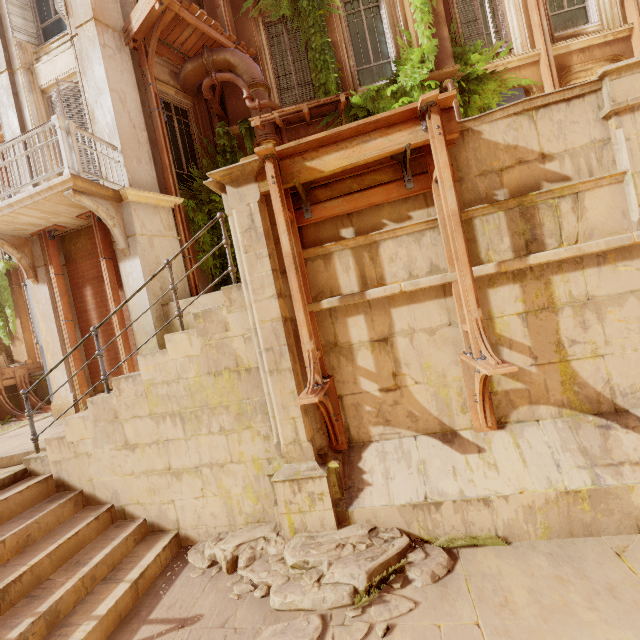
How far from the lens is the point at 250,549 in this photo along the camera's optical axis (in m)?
3.79

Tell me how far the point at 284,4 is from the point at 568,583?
42.5 ft

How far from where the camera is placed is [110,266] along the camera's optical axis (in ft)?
22.9

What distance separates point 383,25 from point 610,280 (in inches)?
384

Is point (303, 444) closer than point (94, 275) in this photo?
Yes

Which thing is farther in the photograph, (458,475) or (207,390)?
(207,390)

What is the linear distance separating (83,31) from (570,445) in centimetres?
1150

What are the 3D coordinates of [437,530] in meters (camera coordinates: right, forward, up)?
(1.27, 3.46, -2.28)

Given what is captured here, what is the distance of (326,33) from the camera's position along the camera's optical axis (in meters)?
8.67

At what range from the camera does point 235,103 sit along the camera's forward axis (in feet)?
28.9

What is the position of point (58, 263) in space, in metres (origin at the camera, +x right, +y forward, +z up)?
(-6.05, 7.41, 1.31)

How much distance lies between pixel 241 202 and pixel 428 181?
2.17 m

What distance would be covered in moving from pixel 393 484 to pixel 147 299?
5.96 m

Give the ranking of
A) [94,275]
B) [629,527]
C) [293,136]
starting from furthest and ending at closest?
[293,136]
[94,275]
[629,527]

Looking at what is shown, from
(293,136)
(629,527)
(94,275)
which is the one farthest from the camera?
(293,136)

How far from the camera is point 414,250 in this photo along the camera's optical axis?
377cm

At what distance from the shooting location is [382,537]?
11.3 ft

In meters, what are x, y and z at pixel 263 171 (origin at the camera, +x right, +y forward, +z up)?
(-0.65, 3.66, 1.70)

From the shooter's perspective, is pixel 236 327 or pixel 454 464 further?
pixel 236 327

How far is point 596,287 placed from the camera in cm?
345

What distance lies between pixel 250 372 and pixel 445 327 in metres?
2.45

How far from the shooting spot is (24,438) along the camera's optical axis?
20.2ft

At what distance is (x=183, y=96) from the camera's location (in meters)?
8.88
